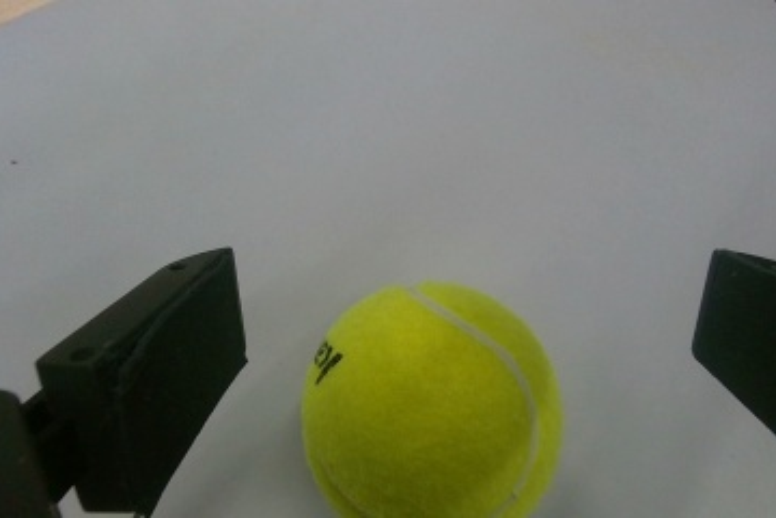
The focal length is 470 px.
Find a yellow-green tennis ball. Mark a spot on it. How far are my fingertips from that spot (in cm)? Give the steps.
Where the fingertips would meet: at (460, 267), depth ≈ 11.2 cm
Yellow-green tennis ball: at (432, 409), depth ≈ 9.3 cm
Ahead = object depth − fingertip depth = 9.3 − 11.2 = -1.9 cm
Right of the fingertips ≈ -0.7 cm
Down from the fingertips ≈ 2.8 cm
Straight-line distance = √(ahead² + right² + down²) = √((-1.9)² + (-0.7)² + 2.8²) = 3.5 cm
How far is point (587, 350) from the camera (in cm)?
17.9
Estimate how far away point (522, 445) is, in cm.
9.7
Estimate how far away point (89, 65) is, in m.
0.174
